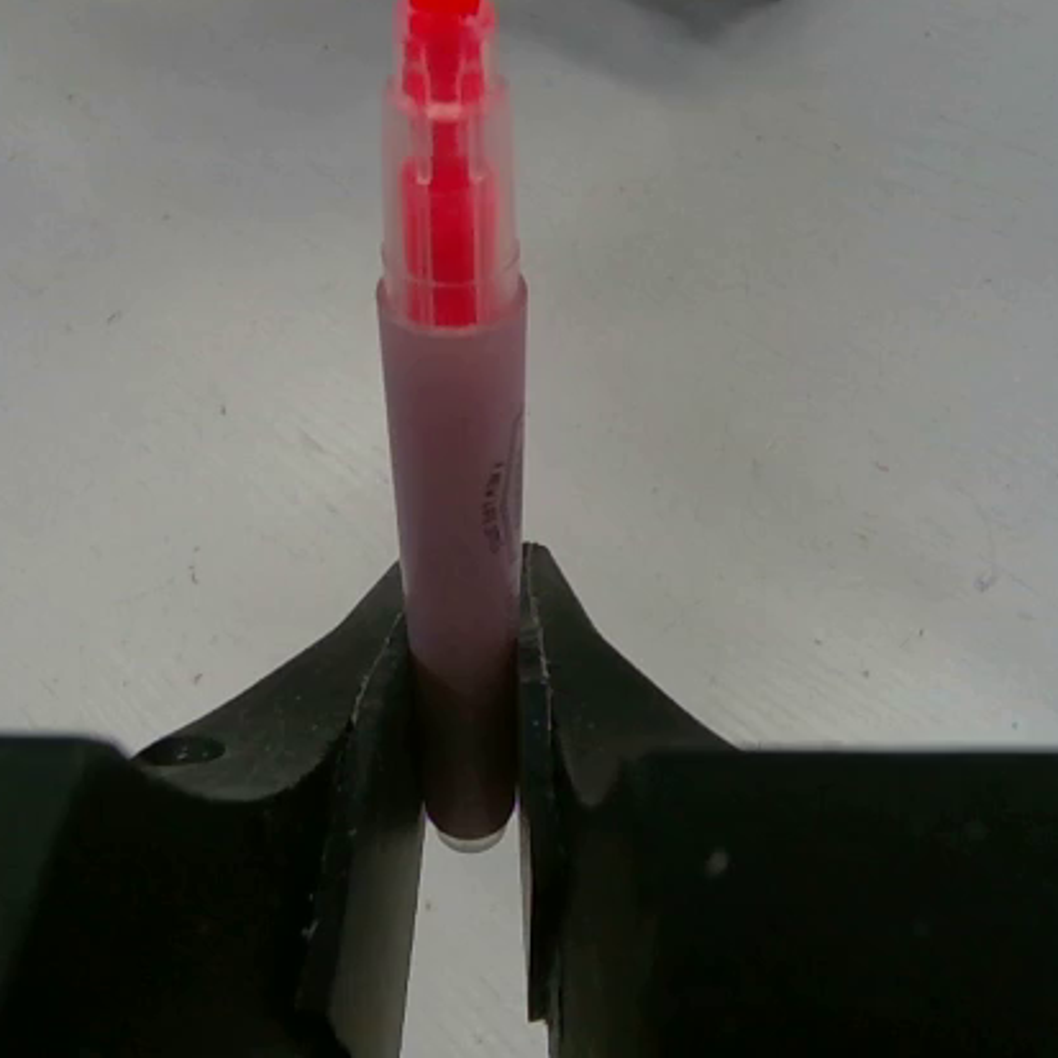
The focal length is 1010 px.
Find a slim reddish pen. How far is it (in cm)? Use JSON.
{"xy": [449, 290], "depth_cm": 7.0}
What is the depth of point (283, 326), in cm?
34.3
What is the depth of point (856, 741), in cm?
24.6
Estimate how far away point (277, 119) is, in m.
0.388
